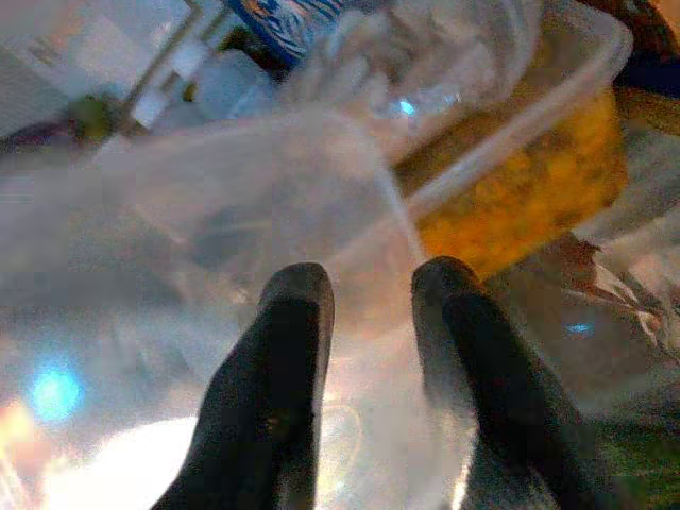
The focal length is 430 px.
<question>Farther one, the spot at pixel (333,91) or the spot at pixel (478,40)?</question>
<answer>the spot at pixel (333,91)</answer>
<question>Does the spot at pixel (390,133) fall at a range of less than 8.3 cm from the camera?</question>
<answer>nope</answer>
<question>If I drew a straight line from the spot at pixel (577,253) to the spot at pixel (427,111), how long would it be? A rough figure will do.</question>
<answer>12 cm</answer>
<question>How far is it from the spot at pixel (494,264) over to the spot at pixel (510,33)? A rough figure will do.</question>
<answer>8 cm</answer>
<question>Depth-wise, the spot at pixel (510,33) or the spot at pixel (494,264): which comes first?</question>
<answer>the spot at pixel (510,33)</answer>
